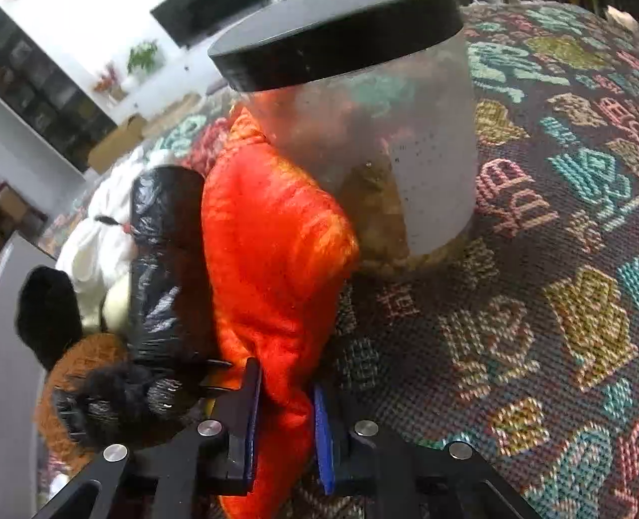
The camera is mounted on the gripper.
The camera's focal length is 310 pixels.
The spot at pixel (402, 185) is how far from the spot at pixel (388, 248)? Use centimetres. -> 3.5 centimeters
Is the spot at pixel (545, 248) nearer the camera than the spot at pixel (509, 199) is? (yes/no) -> yes
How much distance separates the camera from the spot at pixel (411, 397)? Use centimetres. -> 11.9 centimeters
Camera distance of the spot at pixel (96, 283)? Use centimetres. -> 19.0 centimeters
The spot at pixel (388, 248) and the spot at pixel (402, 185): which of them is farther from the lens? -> the spot at pixel (388, 248)
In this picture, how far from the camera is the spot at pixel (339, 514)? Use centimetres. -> 9.9 centimeters
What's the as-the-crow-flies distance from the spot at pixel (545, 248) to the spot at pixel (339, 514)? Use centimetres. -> 15.8 centimeters
